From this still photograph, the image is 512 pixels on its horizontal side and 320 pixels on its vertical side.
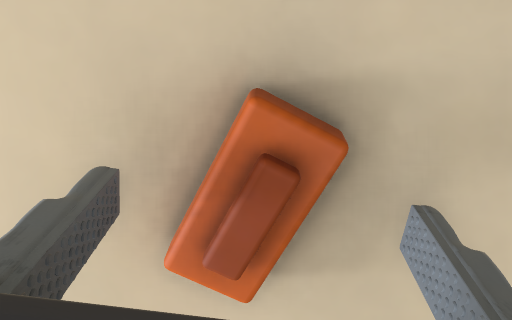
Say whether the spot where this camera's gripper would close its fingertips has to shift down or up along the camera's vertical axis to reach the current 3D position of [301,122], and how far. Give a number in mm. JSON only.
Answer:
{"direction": "up", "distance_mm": 33}

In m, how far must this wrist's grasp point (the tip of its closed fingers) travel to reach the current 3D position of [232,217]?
0.01

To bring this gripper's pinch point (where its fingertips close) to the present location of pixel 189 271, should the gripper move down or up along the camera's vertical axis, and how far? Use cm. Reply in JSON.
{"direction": "down", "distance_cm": 3.1}

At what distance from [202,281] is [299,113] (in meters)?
0.09

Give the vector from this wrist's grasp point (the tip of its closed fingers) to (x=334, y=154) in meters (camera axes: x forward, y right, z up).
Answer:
(0.001, 0.028, 0.021)

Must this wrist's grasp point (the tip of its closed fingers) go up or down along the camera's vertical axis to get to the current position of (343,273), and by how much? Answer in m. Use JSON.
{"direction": "down", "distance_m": 0.038}

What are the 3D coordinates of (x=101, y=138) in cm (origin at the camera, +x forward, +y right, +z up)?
(18.8, -6.9, 1.0)

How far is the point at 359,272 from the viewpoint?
21.0 centimetres

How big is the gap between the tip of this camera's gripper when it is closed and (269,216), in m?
0.004

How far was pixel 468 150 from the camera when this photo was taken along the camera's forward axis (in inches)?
7.26

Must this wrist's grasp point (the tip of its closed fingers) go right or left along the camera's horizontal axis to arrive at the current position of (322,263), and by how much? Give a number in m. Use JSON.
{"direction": "right", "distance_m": 0.030}

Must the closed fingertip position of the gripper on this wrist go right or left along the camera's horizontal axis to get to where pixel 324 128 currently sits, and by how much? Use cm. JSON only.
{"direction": "right", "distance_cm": 2.4}

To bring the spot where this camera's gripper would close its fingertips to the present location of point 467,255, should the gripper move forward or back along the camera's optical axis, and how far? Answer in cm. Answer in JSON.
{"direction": "back", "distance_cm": 3.5}

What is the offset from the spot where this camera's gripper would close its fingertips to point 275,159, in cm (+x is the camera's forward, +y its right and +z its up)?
(-0.3, 0.5, 1.9)

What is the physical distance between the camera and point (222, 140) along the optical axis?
0.611ft

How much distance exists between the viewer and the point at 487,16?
6.45 inches

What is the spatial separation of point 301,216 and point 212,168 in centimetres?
4.2

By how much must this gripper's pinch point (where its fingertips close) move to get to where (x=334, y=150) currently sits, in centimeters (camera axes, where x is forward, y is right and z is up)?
(0.0, 2.8, 2.3)

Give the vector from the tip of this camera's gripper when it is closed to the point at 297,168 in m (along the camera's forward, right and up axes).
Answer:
(0.004, 0.014, 0.016)

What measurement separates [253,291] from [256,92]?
90 mm
